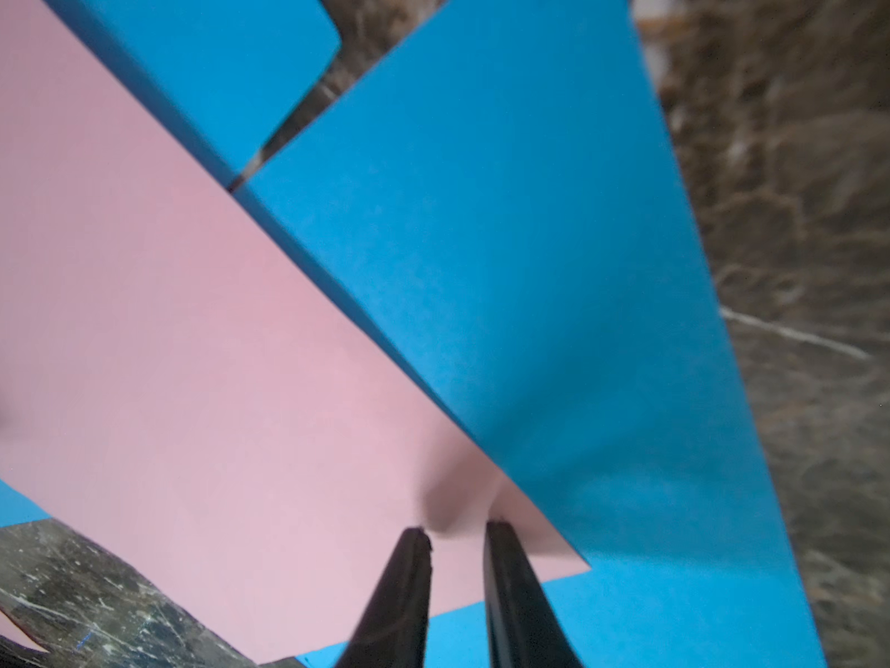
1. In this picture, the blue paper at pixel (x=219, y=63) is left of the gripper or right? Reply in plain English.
Relative to the end effector, the blue paper at pixel (x=219, y=63) falls on the left.
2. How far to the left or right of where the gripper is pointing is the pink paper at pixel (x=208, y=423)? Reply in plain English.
The side-to-side move that centers the gripper on the pink paper at pixel (x=208, y=423) is 66 mm to the left.
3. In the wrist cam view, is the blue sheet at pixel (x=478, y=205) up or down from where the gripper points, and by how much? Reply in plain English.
In the gripper frame, the vertical correction needed to align with the blue sheet at pixel (x=478, y=205) is 78 mm up.
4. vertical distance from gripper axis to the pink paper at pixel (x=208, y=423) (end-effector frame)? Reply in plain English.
Looking through the wrist camera, the vertical separation between the gripper's forward line and the pink paper at pixel (x=208, y=423) is 24 mm up.
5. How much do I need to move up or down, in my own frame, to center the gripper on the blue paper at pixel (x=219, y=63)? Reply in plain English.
To line the gripper up with the blue paper at pixel (x=219, y=63) in its own frame, it must move 97 mm up.
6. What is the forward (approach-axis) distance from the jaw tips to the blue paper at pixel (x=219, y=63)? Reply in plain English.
The gripper's remaining advance to be level with the blue paper at pixel (x=219, y=63) is 9 mm.
